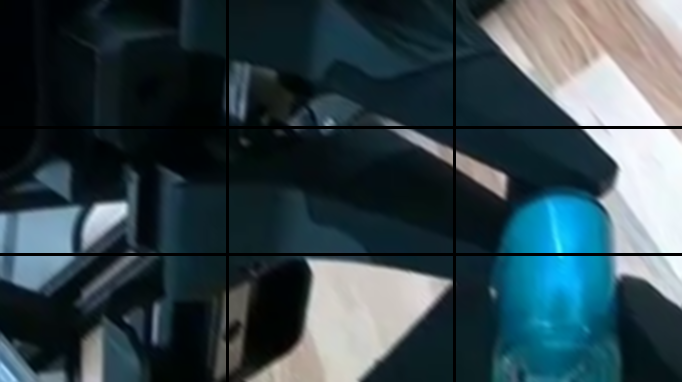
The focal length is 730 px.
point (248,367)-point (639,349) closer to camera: point (639,349)
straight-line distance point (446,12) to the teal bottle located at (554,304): 7.0cm
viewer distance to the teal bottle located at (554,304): 9.0cm
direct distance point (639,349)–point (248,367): 13.8cm
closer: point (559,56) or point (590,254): point (590,254)
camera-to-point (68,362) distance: 67.4cm
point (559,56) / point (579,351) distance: 41.4cm
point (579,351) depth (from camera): 8.8cm
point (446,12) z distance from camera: 14.0cm
